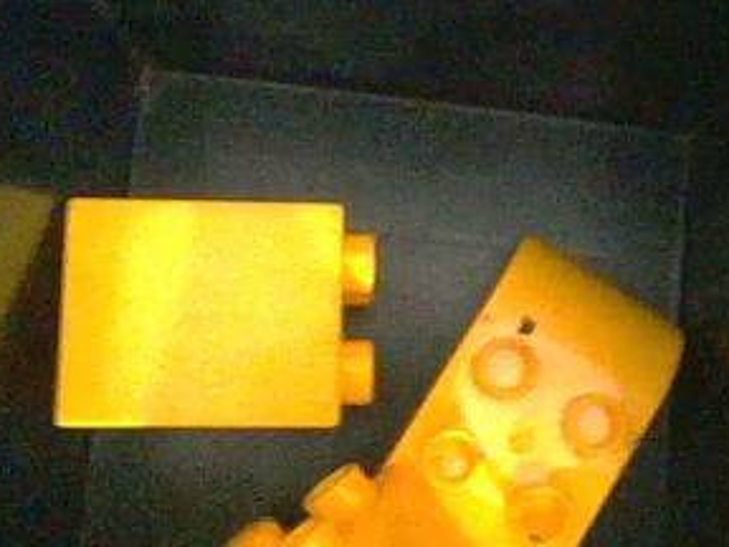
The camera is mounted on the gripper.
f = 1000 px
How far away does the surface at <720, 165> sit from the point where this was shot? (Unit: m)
Estimated at 0.157 m.
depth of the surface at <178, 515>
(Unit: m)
That's 0.168 m.
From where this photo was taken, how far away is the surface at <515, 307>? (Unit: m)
Roughly 0.154 m.
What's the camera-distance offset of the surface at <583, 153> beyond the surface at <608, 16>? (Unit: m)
0.044 m.
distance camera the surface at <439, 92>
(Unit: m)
It's roughly 0.169 m from the lens.
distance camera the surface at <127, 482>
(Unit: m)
About 0.169 m.
